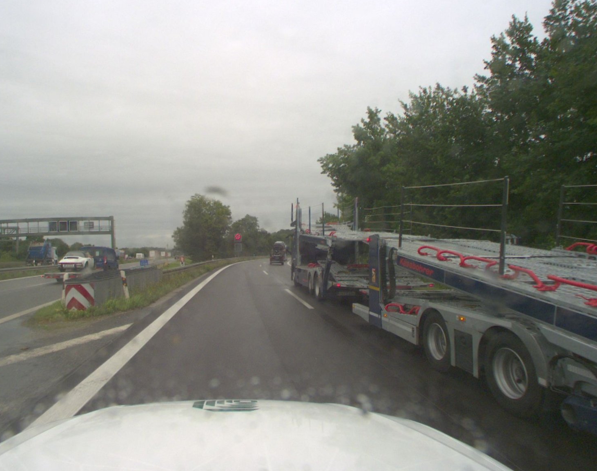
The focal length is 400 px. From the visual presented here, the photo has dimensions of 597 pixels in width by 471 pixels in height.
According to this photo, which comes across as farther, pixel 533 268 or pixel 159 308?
pixel 159 308

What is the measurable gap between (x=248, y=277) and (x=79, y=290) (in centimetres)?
1625

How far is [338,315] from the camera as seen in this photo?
10317mm

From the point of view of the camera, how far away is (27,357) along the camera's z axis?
5.17 meters

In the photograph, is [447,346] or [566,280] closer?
[566,280]

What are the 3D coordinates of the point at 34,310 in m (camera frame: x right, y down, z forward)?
(-7.64, 2.15, 10.11)

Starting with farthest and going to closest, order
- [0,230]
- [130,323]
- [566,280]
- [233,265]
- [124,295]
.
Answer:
[0,230] > [233,265] > [124,295] > [130,323] > [566,280]

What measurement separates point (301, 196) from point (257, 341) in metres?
10.5

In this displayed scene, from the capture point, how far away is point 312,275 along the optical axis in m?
13.5

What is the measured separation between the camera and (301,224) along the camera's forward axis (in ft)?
53.4

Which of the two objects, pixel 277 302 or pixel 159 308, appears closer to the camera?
pixel 159 308

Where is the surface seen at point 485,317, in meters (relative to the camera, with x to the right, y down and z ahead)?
(1.86, 0.85, 4.57)

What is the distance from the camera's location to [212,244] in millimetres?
50924

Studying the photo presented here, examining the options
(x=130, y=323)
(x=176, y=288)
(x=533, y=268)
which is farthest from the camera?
(x=176, y=288)

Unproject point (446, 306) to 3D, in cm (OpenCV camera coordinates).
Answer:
(212, 105, 647)

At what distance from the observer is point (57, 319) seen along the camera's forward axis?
8.25m

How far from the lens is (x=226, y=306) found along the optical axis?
1123 centimetres

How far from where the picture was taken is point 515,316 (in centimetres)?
457

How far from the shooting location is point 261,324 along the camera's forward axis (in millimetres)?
8510

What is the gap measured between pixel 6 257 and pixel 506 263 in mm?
77612

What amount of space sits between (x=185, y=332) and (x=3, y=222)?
74243mm

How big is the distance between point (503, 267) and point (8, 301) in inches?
565

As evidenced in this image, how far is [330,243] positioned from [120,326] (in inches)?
229
